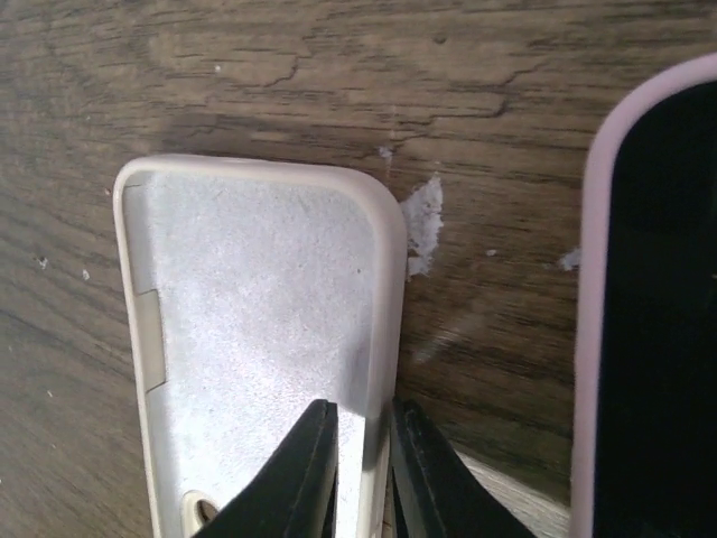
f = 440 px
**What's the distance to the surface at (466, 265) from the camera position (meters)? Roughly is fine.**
0.09 meters.

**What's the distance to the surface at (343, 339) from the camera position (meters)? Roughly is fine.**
0.10 meters.

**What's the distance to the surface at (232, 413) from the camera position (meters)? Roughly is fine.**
0.12 meters.

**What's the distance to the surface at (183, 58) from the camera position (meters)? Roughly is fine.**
0.11 meters.

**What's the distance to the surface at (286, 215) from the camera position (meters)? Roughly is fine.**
0.10 meters.

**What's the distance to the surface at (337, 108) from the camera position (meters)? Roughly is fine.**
0.09 meters.

